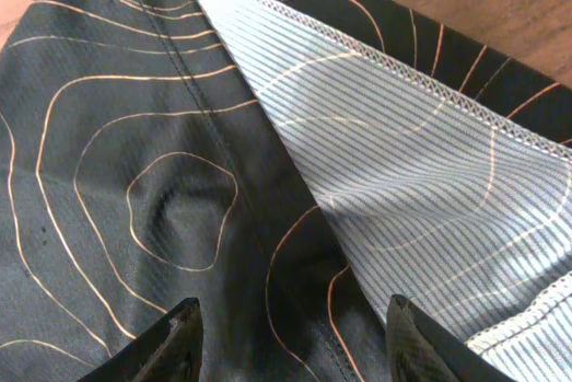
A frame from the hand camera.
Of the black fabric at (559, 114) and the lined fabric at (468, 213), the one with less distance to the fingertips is the lined fabric.
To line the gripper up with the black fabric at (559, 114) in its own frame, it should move 77 mm to the right and 50 mm up.
